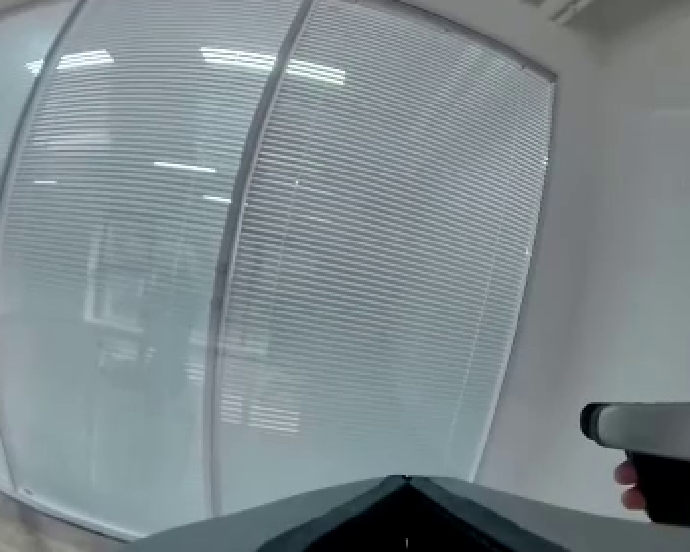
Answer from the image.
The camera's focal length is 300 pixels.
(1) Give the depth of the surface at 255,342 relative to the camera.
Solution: 1.023 m
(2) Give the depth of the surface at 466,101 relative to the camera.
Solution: 1.112 m
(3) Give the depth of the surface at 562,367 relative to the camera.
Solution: 0.906 m
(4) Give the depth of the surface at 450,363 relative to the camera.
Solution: 1.066 m
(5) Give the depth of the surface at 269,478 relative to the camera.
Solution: 0.984 m
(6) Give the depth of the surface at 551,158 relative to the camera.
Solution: 1.134 m
